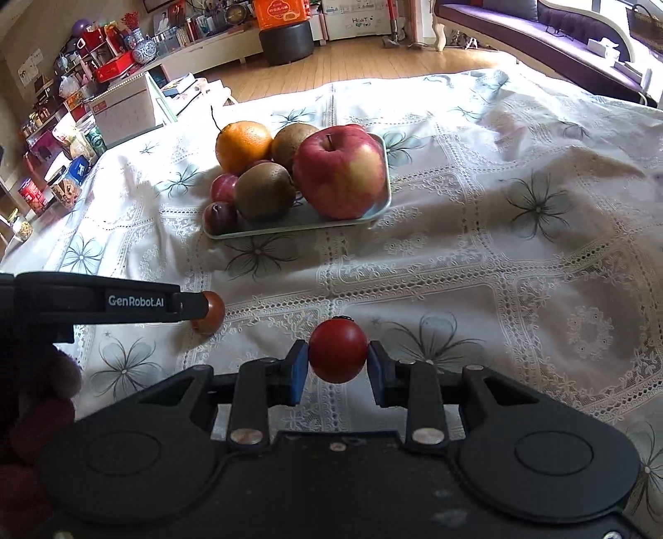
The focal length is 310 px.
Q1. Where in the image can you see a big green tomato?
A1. The camera can't see the big green tomato from here.

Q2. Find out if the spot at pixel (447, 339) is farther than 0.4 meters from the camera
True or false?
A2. false

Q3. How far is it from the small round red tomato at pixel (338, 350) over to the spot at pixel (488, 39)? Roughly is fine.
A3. roughly 1.72 meters

